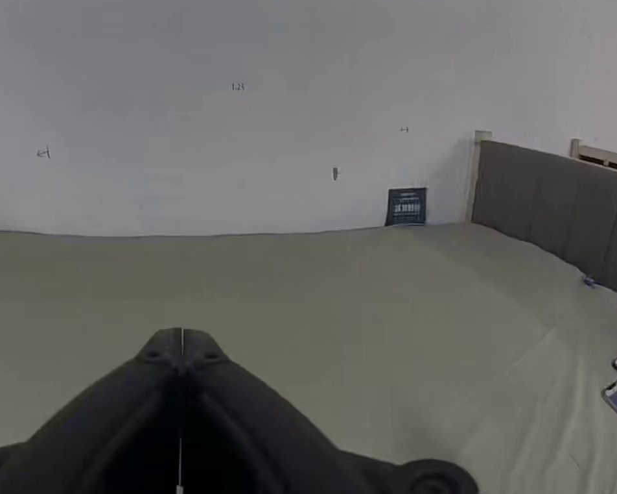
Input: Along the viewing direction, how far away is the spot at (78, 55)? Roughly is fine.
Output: Roughly 83 centimeters.
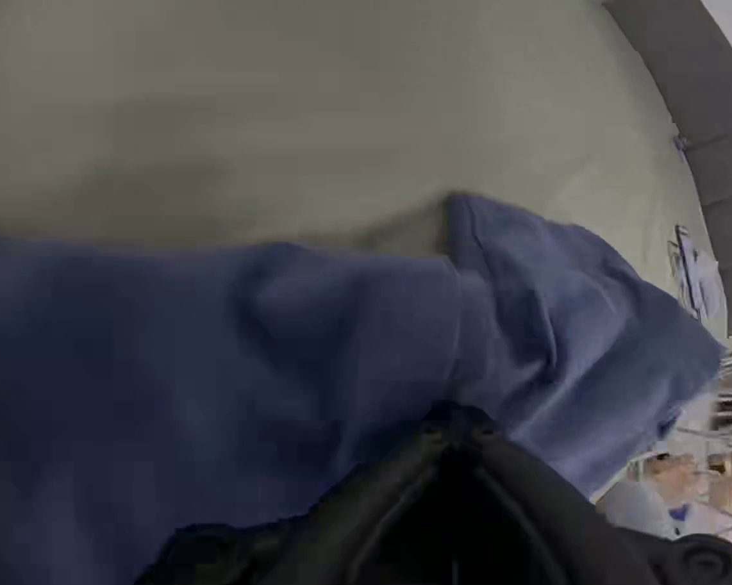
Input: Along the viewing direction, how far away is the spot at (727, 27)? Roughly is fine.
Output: Roughly 41 centimeters.
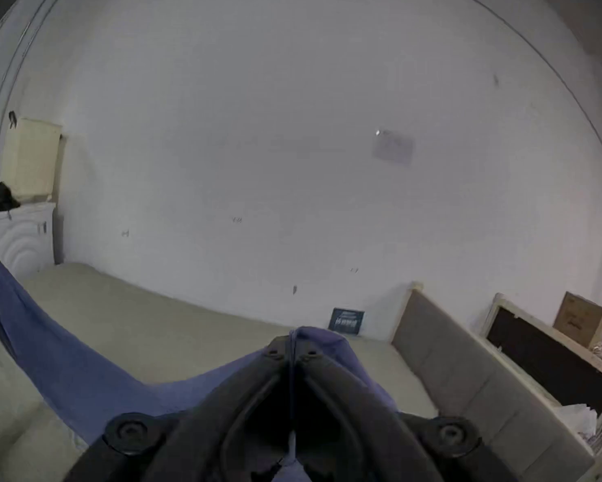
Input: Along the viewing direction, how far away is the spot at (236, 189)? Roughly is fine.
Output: Roughly 102 centimeters.
